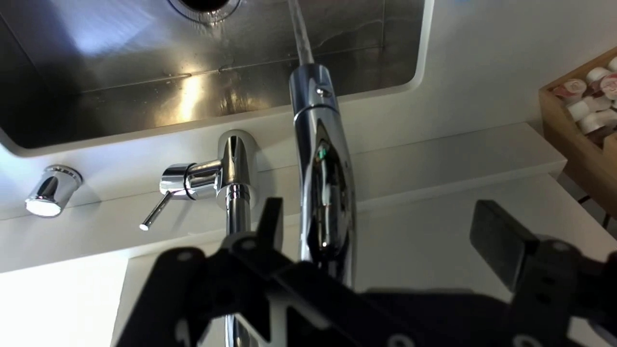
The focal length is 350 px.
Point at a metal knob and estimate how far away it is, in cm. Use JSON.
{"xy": [60, 181], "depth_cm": 47.0}
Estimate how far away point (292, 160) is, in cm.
54.8
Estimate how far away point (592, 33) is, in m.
0.502
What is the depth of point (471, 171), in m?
0.528
